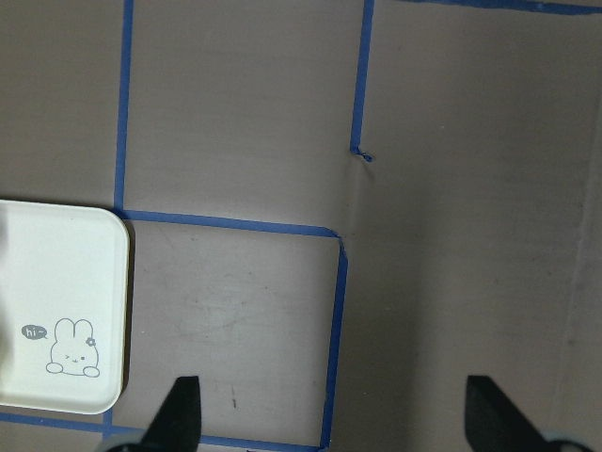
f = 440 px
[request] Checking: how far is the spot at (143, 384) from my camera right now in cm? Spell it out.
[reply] Forty-eight centimetres
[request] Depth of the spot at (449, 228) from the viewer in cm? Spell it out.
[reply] Forty-five centimetres
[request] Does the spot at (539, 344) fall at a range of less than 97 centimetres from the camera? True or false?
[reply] True
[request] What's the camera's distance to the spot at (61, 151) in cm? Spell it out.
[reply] Forty-six centimetres
